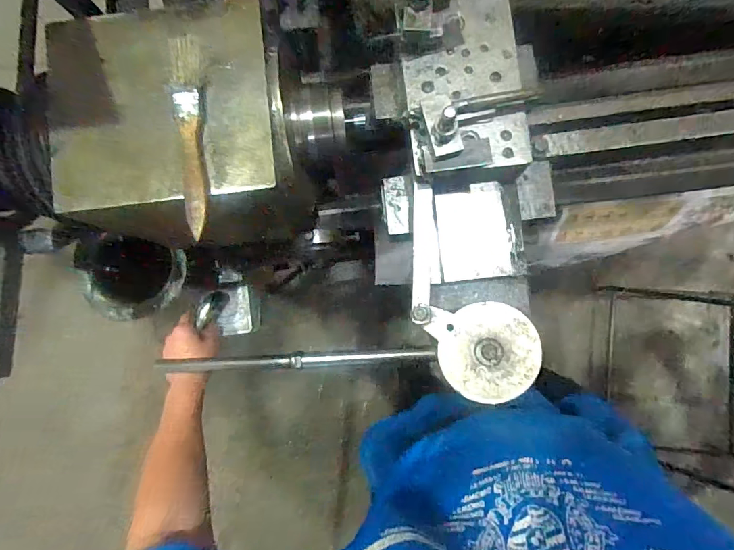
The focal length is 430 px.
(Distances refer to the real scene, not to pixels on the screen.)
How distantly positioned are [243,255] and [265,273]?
0.050m

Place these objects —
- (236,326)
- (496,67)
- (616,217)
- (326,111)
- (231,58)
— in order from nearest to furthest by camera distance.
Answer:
(231,58)
(326,111)
(496,67)
(616,217)
(236,326)

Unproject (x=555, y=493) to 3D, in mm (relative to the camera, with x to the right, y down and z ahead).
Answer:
(123, 142, 280)

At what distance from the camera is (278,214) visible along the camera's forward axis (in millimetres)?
678

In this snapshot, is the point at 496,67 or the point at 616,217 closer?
the point at 496,67

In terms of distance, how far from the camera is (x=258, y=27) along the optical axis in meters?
0.336

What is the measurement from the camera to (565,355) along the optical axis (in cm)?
129.9

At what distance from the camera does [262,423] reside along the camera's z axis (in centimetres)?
137.4

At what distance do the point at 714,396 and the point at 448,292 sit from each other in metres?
1.247

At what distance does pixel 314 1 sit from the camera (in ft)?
1.911

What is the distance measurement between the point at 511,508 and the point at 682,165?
17.55 inches

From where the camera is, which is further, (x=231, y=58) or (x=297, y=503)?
(x=297, y=503)

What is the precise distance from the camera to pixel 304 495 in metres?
1.379

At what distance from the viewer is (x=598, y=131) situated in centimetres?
46.6

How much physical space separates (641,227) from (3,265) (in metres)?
0.797

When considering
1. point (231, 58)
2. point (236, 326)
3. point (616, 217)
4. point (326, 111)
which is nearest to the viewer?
point (231, 58)

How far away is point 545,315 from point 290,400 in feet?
2.744

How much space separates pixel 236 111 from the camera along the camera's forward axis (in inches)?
13.11

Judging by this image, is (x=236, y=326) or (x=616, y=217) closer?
(x=616, y=217)

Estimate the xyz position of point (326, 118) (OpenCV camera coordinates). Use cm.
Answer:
(-3.6, -13.6, 37.5)

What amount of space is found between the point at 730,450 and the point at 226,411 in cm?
145.1

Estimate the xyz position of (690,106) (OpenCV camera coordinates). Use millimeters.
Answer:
(376, -196, 501)

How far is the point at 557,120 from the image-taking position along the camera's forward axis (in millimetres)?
512
